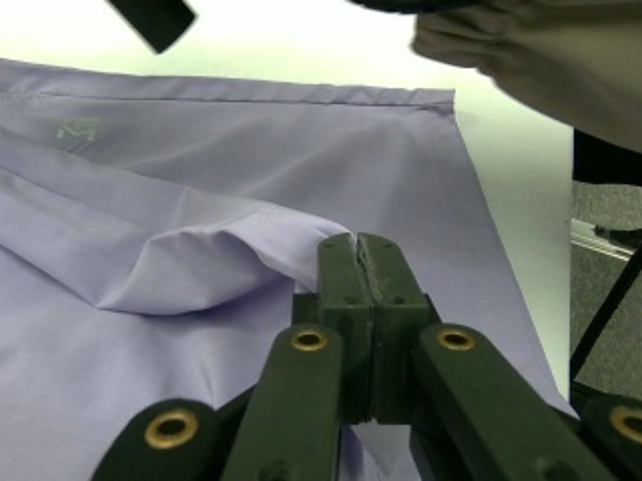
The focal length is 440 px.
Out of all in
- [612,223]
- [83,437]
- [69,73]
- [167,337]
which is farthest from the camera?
[612,223]

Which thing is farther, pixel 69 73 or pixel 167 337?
pixel 69 73

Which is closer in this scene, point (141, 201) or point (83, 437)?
point (83, 437)

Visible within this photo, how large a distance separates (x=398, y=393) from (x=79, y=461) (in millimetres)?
97

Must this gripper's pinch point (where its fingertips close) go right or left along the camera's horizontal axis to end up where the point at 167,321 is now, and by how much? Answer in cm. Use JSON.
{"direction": "left", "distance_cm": 6.8}

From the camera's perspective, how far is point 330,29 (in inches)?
13.24

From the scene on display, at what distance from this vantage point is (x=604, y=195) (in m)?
1.334

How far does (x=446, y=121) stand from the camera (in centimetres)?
26.7

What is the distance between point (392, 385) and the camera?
8.3 centimetres

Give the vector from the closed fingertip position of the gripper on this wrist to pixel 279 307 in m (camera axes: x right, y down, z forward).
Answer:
(-0.025, 0.019, 0.058)

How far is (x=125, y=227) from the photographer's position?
189 millimetres

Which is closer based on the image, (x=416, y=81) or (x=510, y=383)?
(x=510, y=383)

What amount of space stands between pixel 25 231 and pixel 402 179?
0.178 metres

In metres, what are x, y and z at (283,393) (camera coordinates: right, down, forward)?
(-0.005, 0.021, 0.060)

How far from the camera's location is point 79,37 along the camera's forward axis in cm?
28.9

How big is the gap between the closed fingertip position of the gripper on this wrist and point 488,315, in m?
0.100

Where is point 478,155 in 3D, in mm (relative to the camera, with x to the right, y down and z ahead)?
(92, -50, 255)

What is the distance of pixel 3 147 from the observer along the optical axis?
0.673 feet

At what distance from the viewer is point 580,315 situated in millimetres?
1040

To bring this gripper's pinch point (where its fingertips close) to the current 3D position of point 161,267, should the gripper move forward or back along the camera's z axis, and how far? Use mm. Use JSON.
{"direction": "forward", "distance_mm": 50}

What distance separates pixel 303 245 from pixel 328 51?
0.226 metres

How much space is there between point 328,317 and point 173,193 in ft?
0.482

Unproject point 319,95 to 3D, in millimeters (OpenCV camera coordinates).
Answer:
(-1, -92, 277)

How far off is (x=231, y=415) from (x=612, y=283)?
130.0cm

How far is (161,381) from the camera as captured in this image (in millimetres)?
146

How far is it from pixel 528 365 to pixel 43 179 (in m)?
0.228

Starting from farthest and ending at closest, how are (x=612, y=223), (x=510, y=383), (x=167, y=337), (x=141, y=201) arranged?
(x=612, y=223) → (x=141, y=201) → (x=167, y=337) → (x=510, y=383)
